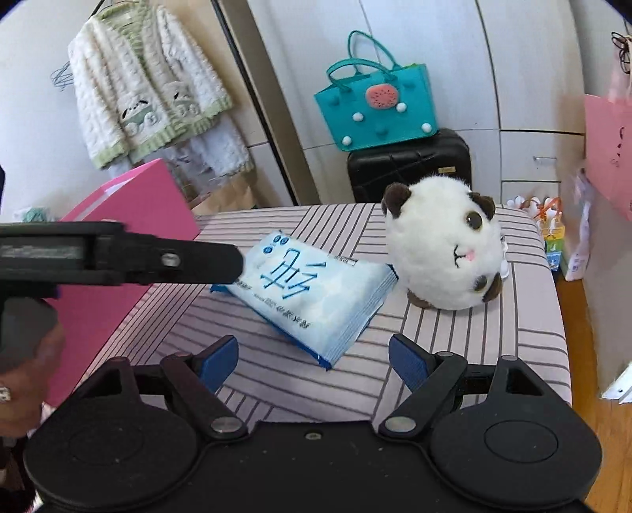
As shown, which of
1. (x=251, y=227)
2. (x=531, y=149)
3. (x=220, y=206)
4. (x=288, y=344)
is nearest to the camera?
(x=288, y=344)

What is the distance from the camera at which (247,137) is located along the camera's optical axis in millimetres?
1119

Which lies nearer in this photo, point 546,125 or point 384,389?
point 384,389

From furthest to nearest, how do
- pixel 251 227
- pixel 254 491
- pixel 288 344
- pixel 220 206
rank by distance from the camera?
pixel 220 206, pixel 251 227, pixel 288 344, pixel 254 491

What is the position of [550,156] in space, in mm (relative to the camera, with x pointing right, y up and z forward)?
(769, 381, 666)

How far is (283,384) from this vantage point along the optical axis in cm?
15.2

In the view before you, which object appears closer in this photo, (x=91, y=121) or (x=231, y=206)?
(x=91, y=121)

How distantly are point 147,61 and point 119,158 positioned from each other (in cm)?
36.4

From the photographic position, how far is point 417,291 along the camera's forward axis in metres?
0.15

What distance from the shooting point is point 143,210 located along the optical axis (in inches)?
10.60

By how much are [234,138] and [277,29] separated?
502 millimetres

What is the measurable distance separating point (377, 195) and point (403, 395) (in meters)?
0.71

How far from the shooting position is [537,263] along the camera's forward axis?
15.6 cm

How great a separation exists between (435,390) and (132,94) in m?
1.04

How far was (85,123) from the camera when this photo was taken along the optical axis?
0.61 metres

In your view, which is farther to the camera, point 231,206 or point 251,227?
point 231,206

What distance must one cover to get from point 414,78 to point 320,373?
70.5cm

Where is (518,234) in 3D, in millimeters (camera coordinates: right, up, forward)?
(155, 30, 181)

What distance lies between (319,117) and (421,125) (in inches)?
14.41

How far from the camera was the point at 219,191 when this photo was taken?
105.4 centimetres

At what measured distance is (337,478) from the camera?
4.5 centimetres

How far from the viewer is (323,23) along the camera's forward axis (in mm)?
636

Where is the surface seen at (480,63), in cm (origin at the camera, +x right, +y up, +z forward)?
(47.8, 60.0, 57.5)
